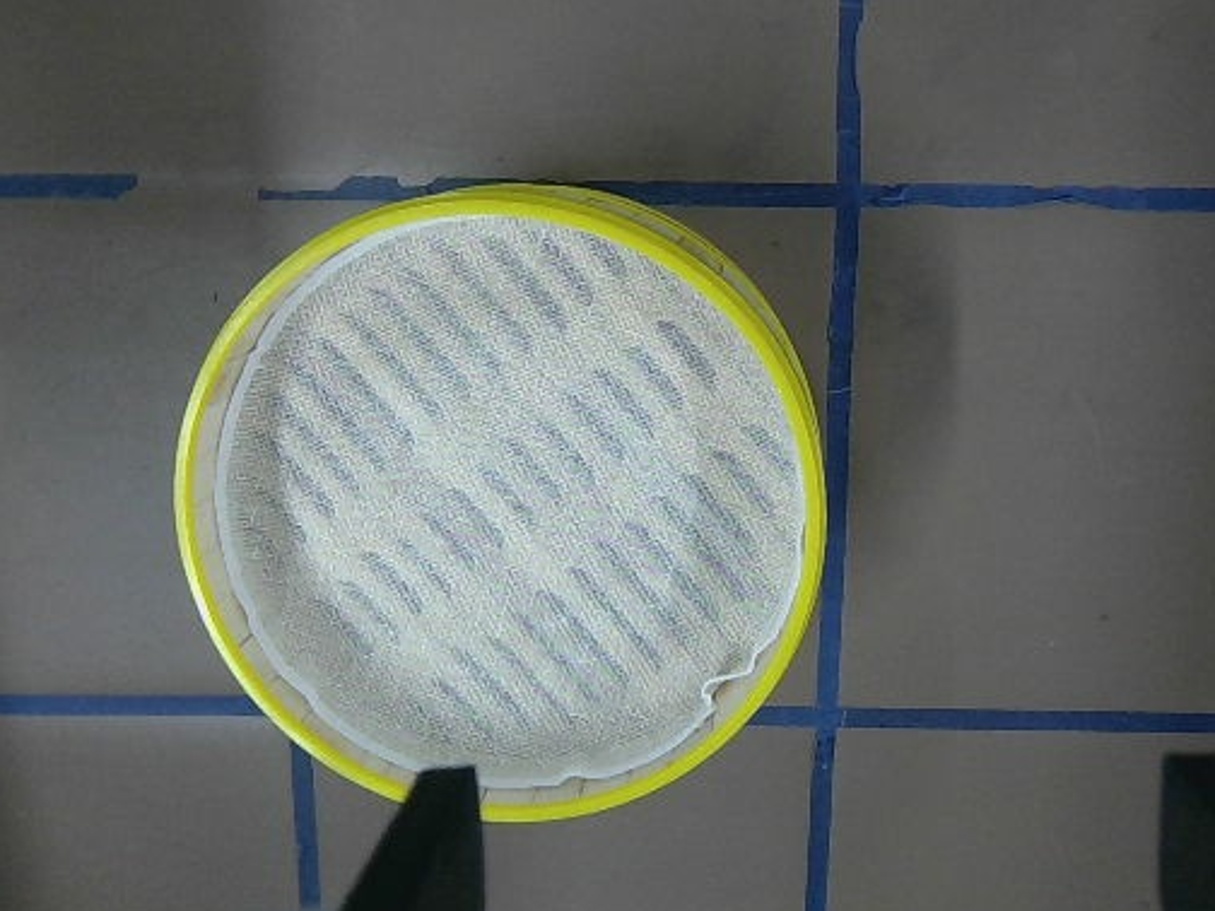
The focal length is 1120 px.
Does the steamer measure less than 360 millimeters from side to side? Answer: yes
